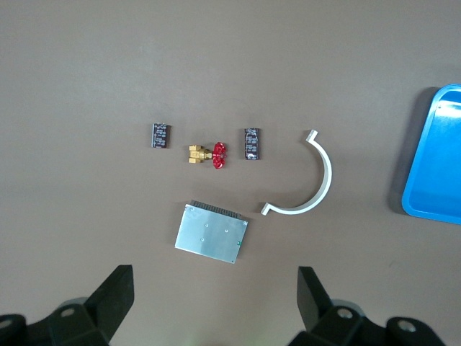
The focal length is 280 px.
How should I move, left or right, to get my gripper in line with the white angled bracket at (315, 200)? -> I'm going with right.
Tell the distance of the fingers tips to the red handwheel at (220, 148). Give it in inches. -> The fingertips are 15.3 inches from the red handwheel at (220, 148).
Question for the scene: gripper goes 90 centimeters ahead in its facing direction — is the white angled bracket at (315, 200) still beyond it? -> Nope.
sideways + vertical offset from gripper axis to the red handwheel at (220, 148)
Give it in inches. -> To center the red handwheel at (220, 148) on the tool axis, the gripper moves 0.6 inches to the left and 3.3 inches up.
